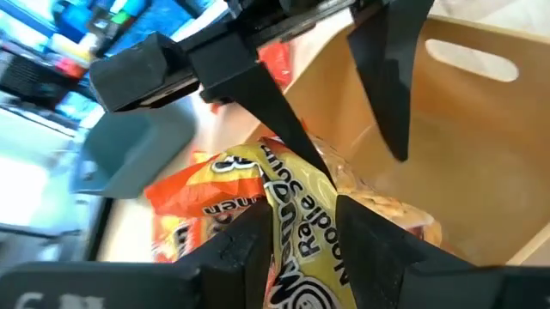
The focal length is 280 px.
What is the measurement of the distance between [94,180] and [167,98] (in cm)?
36.3

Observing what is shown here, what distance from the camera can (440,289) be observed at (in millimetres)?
47

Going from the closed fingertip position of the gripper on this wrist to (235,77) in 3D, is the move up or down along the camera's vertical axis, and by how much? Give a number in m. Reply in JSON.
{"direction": "up", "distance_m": 0.051}

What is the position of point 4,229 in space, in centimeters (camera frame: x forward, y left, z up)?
(287.1, 283.8, -75.4)

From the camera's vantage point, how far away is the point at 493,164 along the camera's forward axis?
0.163 m

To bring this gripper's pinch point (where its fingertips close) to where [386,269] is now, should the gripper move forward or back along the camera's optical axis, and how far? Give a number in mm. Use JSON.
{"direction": "back", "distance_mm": 44}

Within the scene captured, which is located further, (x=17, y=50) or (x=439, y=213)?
(x=17, y=50)

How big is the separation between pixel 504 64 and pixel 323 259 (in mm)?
183

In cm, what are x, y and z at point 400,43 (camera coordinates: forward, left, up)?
(11.9, -5.3, 4.9)

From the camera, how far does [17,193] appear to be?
3421 millimetres

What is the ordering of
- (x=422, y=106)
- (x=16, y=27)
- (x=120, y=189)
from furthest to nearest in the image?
(x=16, y=27)
(x=120, y=189)
(x=422, y=106)

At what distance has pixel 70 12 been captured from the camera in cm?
176.3

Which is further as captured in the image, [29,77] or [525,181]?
[29,77]

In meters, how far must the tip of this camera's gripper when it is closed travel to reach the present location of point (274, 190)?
0.014

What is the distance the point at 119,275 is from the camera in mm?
35

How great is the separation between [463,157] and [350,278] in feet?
0.437

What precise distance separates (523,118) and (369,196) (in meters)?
0.101

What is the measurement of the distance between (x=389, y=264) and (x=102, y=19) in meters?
2.191

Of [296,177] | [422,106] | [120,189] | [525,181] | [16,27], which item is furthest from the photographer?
[16,27]

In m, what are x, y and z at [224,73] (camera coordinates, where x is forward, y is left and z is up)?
(0.115, 0.022, 0.035)

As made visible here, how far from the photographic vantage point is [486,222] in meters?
0.153

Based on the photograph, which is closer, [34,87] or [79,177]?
[79,177]

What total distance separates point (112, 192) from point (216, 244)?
39.5cm

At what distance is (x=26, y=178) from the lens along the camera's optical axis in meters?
3.557

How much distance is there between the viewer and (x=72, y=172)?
43.5 cm

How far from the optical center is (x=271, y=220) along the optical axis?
0.309ft

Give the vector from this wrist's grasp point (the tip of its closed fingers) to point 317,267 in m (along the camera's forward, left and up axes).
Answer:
(-0.001, -0.005, -0.024)
